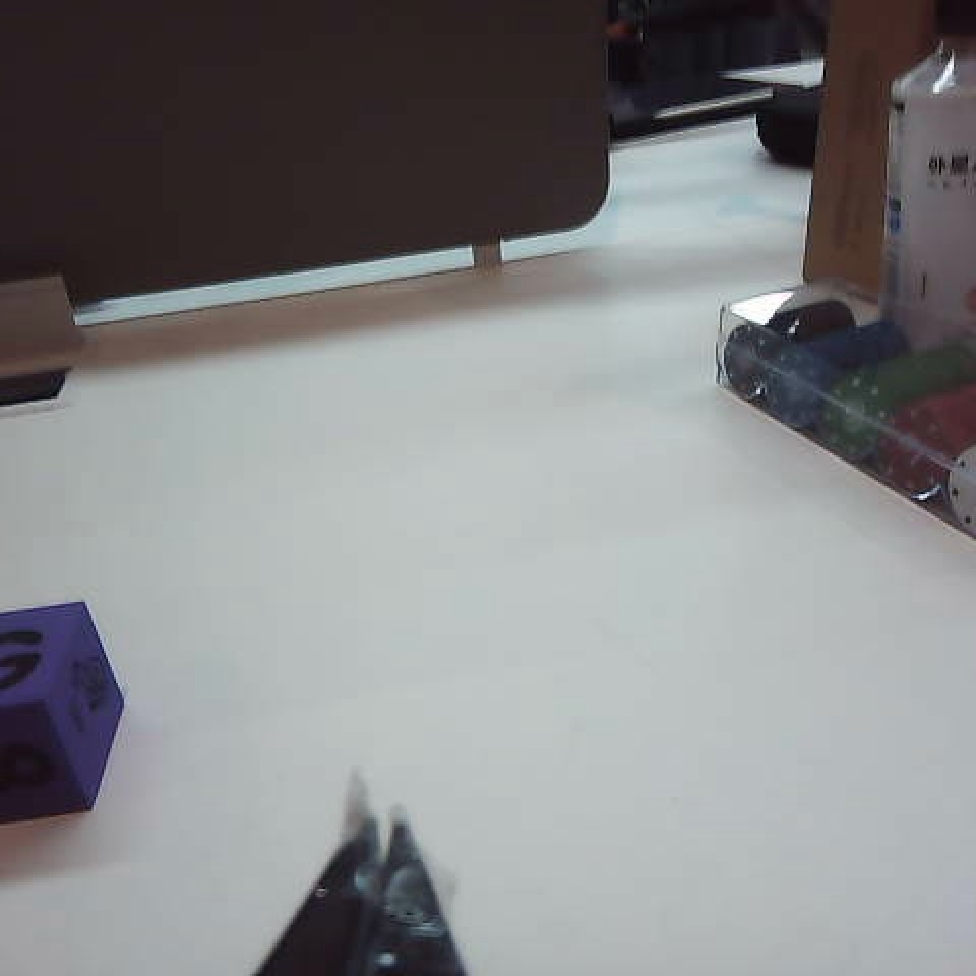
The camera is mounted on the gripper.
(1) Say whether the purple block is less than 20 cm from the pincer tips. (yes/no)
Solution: no
